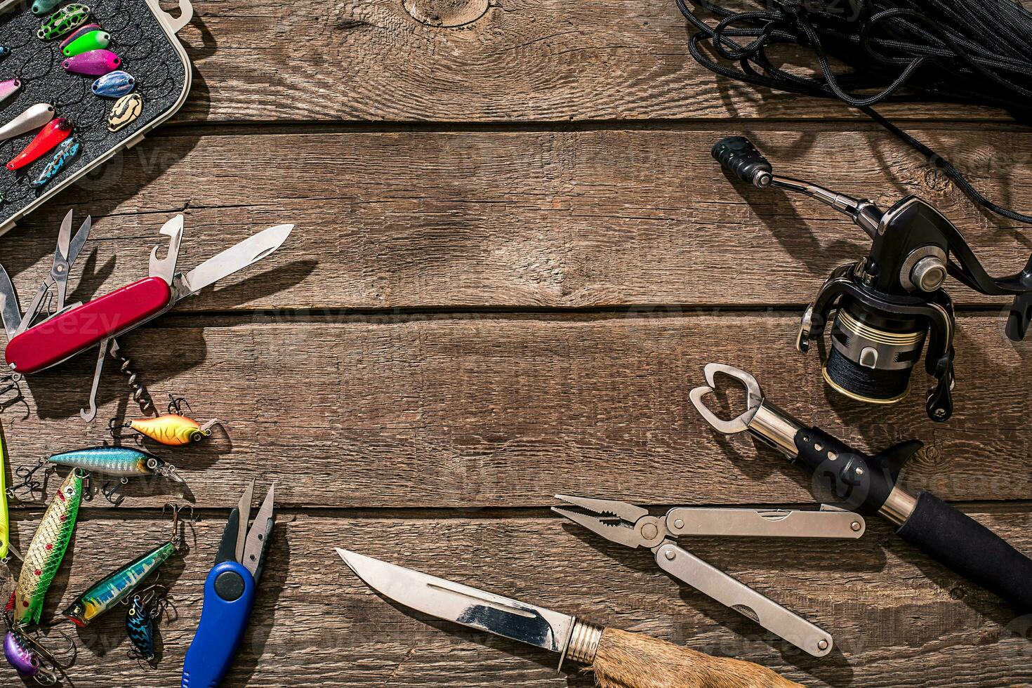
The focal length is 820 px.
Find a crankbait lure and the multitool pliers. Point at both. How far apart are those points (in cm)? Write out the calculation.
Crankbait lure: pixel (48, 551), depth ≈ 42.2 cm
Multitool pliers: pixel (719, 525), depth ≈ 41.7 cm
Difference across the image ≈ 34.4 cm
Depth difference = 42.2 − 41.7 = 0.5 cm
Distance = √(difference across the image² + depth difference²) = √(34.4² + 0.5²) = 34.4 cm
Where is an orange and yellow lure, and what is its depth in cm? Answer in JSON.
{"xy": [173, 429], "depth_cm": 41.8}
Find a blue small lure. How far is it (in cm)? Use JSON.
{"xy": [142, 625], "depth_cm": 41.5}
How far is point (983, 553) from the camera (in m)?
0.41
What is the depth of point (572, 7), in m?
0.45
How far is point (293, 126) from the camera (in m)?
0.45
